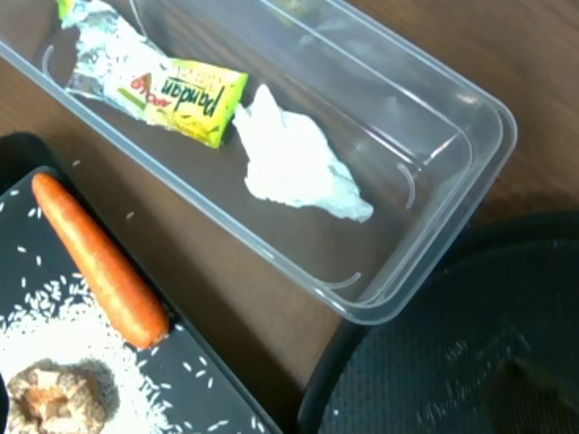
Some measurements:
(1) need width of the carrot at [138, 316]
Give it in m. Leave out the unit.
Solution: 0.026
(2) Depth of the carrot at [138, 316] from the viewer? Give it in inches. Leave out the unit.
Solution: 12.1
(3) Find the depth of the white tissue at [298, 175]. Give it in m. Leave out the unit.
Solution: 0.315
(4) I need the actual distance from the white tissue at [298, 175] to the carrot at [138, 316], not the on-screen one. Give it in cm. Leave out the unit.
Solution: 12.9
